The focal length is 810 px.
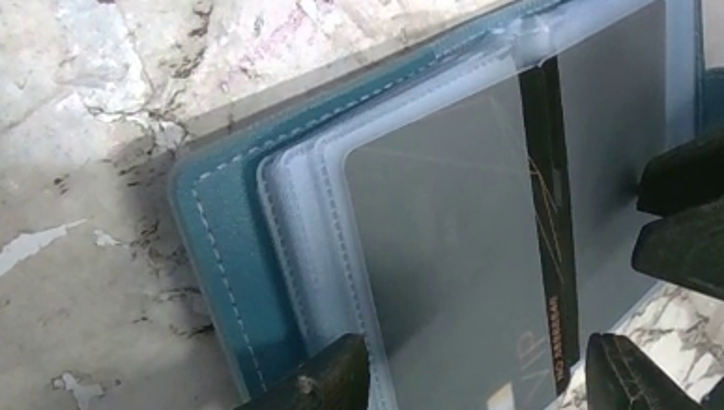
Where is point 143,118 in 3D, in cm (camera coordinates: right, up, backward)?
(-3.3, 1.3, -13.5)

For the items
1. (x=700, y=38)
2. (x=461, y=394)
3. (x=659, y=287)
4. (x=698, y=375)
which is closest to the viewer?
(x=461, y=394)

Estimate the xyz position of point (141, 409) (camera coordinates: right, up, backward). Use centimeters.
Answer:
(-3.7, -3.5, -14.7)

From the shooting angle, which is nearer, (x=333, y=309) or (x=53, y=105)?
(x=53, y=105)

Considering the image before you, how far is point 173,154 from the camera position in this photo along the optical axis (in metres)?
0.14

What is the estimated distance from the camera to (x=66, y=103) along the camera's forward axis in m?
0.13

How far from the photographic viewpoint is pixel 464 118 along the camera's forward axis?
6.34 inches

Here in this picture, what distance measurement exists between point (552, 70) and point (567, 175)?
0.03 m

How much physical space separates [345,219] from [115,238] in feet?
0.12

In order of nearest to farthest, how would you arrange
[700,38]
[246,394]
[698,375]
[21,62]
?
[21,62], [246,394], [700,38], [698,375]

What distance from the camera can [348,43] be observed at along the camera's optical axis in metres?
0.15

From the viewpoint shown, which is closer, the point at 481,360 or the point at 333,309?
the point at 333,309

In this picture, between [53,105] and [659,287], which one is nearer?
[53,105]

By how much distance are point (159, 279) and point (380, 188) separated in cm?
4.1

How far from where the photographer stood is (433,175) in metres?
0.16

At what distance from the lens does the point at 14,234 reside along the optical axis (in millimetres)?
128

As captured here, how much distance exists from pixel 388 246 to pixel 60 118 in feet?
0.19

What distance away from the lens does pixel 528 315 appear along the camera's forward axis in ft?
0.62

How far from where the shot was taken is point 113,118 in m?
0.13

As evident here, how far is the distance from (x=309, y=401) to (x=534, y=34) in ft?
0.32

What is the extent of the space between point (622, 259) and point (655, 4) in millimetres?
67

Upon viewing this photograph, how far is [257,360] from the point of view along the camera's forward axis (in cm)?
14.7

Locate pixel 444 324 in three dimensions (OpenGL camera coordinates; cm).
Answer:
(1.8, -2.5, -16.9)
